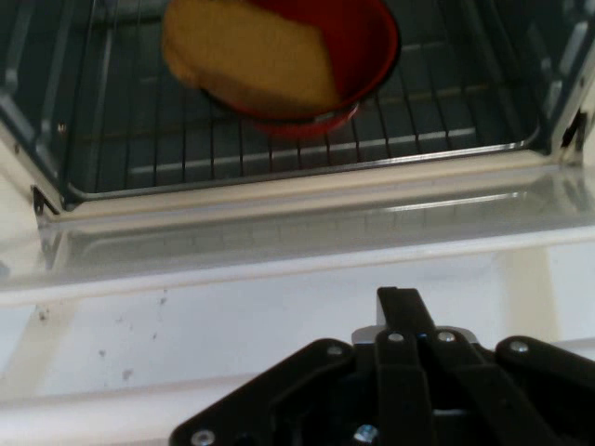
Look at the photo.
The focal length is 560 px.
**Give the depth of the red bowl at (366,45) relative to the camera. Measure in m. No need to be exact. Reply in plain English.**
Seen from the camera, the red bowl at (366,45) lies at a depth of 0.43 metres.

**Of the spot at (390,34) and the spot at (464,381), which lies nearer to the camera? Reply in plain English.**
Of the spot at (390,34) and the spot at (464,381), the shallower in depth is the spot at (464,381).

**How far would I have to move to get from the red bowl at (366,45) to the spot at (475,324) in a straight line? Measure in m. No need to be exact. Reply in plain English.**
The spot at (475,324) lies at a distance from the red bowl at (366,45) of about 0.22 metres.

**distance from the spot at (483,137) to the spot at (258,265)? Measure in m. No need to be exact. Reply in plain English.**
The estimated distance from the spot at (258,265) to the spot at (483,137) is 0.25 metres.

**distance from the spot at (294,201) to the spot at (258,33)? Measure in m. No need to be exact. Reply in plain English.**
The segment joining the spot at (294,201) and the spot at (258,33) has a length of 0.13 metres.

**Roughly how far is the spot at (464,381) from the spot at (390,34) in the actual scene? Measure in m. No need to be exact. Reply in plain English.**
The vector from the spot at (464,381) to the spot at (390,34) has a length of 0.34 metres.

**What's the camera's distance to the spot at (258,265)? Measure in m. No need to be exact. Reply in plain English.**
The depth of the spot at (258,265) is 0.30 metres.

